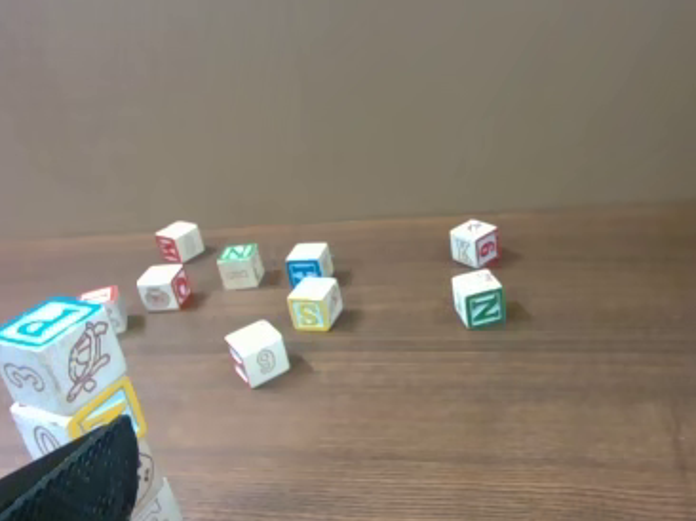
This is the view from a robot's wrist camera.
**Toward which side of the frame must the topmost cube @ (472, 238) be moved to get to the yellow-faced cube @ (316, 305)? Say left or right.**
left

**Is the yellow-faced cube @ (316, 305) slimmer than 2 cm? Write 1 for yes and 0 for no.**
0

